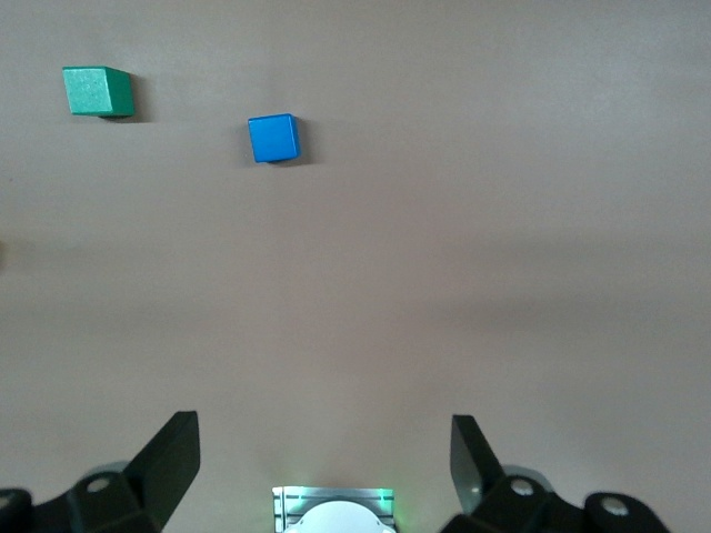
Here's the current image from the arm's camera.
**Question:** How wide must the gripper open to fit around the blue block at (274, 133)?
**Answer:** Roughly 5.3 cm.

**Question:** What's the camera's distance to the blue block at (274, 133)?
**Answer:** That's 49.0 cm.

